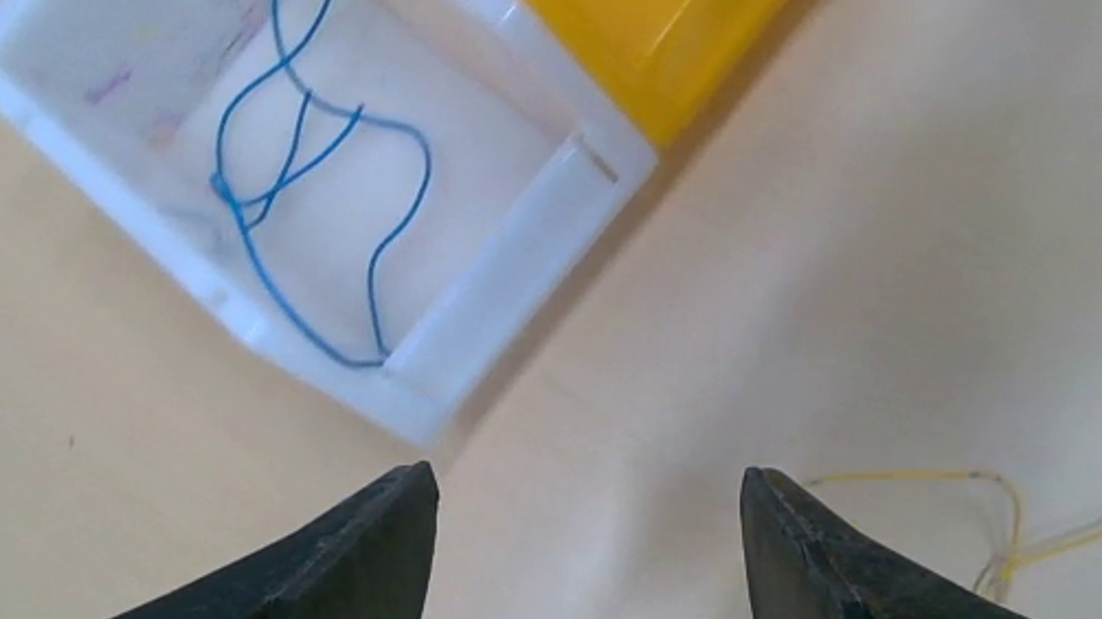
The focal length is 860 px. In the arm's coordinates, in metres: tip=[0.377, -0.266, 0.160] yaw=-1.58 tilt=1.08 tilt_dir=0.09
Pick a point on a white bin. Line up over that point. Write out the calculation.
White bin: at (132, 3)
Spot straight below the gripper: (676, 510)
Gap right in the image: about -0.166 m
Gap up in the image: about 0.161 m
Image right, in the arm's axes = (cos(yaw), sin(yaw)) = (cos(-1.58), sin(-1.58)) = (-0.009, -1.000)
Image up, in the arm's axes = (-sin(yaw), cos(yaw)) = (1.000, -0.009)
Move = gap right * image right + gap up * image up = -0.166 * (-0.009, -1.000) + 0.161 * (1.000, -0.009) = (0.162, 0.165) m
New position = tip + move = (0.377, -0.266) + (0.162, 0.165) = (0.539, -0.101) m
Distance to move = sqrt(0.162^2 + 0.165^2) = 0.231 m
Lined up before the move (within 0.02 m)? 0.231 >= 0.02, so no
